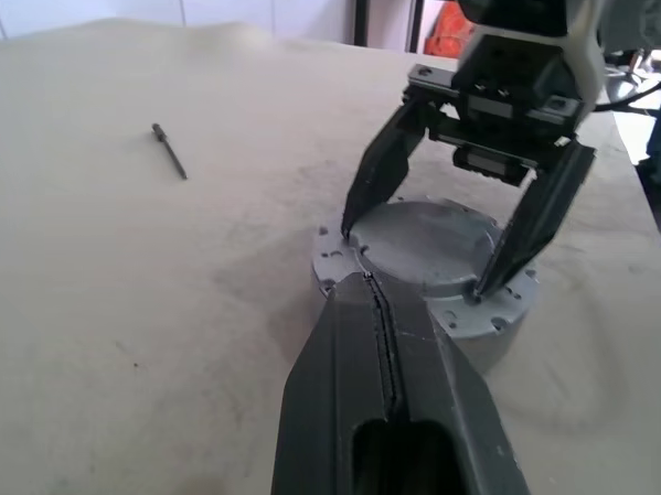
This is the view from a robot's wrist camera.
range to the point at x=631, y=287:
228 mm
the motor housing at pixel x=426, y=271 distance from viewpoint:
174 mm
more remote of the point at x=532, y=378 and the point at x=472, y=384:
the point at x=532, y=378
